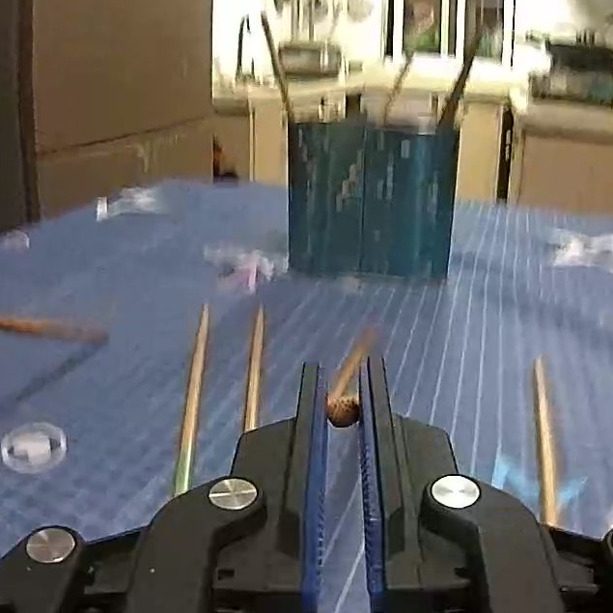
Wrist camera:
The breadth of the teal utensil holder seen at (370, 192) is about 14.3 cm.
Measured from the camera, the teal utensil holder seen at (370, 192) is 50.0 cm away.
